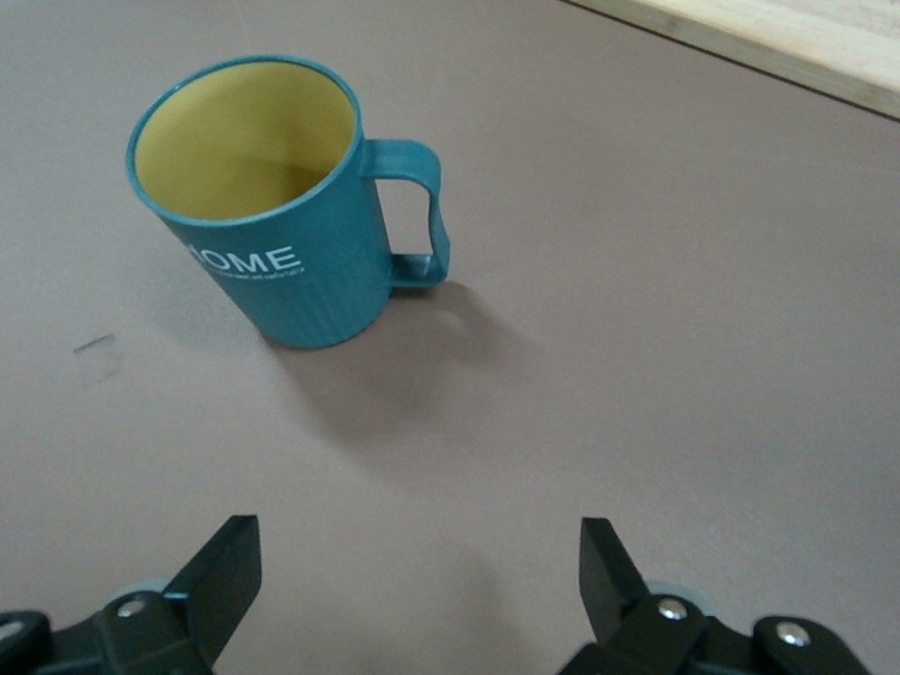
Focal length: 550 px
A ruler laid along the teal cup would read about 11.5 centimetres.
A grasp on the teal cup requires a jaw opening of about 7.7 centimetres.
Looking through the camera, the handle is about 19.5 centimetres away.
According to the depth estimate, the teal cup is 24.1 centimetres from the camera.
